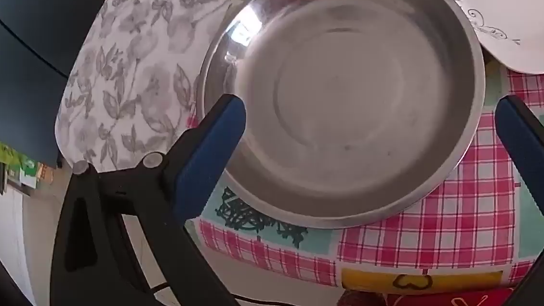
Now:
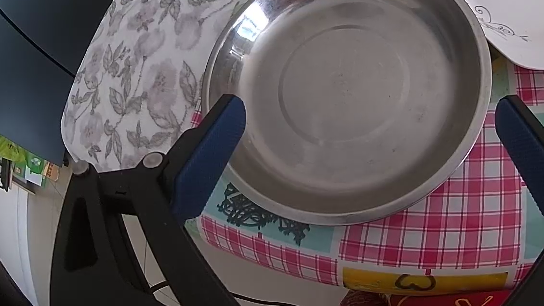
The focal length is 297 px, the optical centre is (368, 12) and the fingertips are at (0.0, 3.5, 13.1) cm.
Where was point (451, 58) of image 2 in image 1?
[444, 61]
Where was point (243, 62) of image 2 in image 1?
[236, 67]
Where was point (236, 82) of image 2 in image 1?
[231, 85]
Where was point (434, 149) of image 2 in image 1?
[429, 152]
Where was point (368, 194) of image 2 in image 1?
[364, 197]
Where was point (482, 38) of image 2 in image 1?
[475, 42]
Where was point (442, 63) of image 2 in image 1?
[435, 67]
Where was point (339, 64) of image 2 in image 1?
[333, 67]
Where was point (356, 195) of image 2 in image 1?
[353, 198]
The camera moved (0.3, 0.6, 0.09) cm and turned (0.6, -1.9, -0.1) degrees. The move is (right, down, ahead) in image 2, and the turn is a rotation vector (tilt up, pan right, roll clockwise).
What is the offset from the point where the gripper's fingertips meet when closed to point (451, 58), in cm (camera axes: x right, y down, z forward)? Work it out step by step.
Same point in image 1: (444, 61)
Lens distortion: small
With the camera's turn undone = (444, 61) rotated by (-0.6, 1.9, 0.1) degrees = (455, 65)
Shift in y = 65 - 58 = 7 px, too small to triangulate
Depth by eye ≈ 23.0 cm
Right of the camera ≈ 6.7 cm
Down from the camera ≈ 3.7 cm
From the fingertips = (right, down, depth) - fingertips = (6.7, 3.7, 23.0) - (0.0, 3.5, 13.1) = (6.7, 0.2, 9.9) cm
Between the fingers? no
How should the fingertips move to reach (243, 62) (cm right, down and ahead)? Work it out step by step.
Same point in image 1: (236, 67)
Lens distortion: too large to triangulate
Depth by eye ≈ 25.8 cm
Right of the camera ≈ -11.8 cm
Down from the camera ≈ 4.7 cm
From the fingertips = (right, down, depth) - fingertips = (-11.8, 4.7, 25.8) - (0.0, 3.5, 13.1) = (-11.8, 1.2, 12.7) cm
Between the fingers? no
